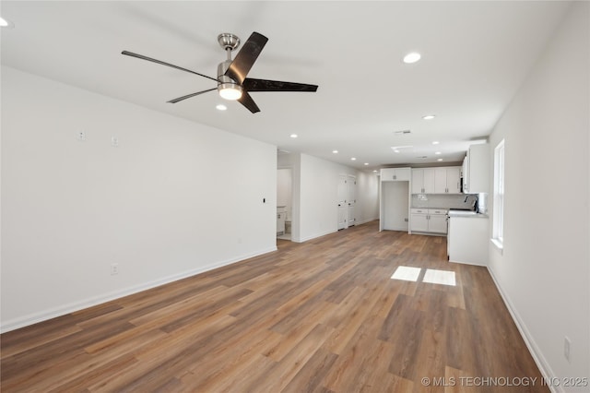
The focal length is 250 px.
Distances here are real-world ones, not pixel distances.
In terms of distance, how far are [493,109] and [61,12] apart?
4512 millimetres

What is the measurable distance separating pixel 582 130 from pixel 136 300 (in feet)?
14.4

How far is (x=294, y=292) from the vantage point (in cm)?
348

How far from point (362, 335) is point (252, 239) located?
3.43 m

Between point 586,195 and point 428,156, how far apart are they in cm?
669

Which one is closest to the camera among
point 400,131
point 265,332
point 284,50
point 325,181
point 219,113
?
point 284,50

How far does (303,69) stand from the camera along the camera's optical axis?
235 centimetres

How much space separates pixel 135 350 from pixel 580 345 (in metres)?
3.16

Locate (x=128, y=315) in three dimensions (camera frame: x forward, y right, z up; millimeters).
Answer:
(2801, -1853, -1329)

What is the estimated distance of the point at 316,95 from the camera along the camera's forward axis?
2.96 meters

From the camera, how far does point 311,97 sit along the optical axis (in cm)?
300

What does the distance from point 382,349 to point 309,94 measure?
2691 mm

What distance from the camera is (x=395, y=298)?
3312 millimetres

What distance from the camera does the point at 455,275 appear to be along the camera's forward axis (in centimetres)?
427

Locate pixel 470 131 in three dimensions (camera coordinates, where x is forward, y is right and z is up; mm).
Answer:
(4543, 3172, 1174)

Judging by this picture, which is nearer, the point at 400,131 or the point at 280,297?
the point at 280,297

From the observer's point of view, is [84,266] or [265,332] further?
[84,266]

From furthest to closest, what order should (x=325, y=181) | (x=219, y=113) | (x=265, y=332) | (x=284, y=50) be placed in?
(x=325, y=181), (x=219, y=113), (x=265, y=332), (x=284, y=50)

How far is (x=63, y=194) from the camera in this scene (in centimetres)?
279

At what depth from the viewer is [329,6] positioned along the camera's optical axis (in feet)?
5.13

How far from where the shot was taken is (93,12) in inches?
65.3

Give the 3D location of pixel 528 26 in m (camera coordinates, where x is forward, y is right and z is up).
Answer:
(1.71, 1.59, 1.15)

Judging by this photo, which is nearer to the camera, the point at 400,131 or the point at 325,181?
the point at 400,131
